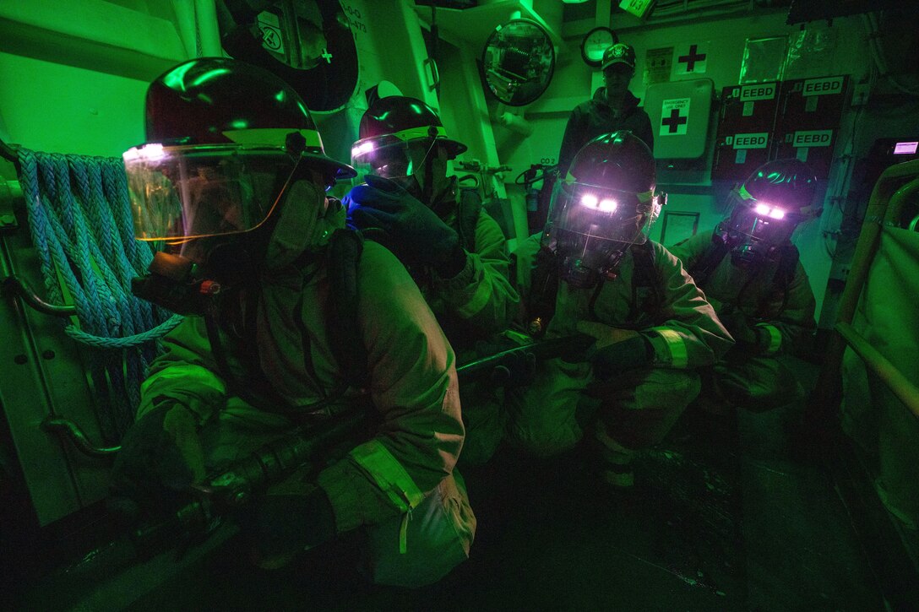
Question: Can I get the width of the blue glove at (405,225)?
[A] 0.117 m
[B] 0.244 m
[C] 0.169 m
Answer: A

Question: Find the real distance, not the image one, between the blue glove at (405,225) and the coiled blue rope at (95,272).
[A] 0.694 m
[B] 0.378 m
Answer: A

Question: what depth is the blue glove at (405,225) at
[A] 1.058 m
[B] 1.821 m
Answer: A

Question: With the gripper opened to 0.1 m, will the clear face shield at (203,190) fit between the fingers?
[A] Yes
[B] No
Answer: B

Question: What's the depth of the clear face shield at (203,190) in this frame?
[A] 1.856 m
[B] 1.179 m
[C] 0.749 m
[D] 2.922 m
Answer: C

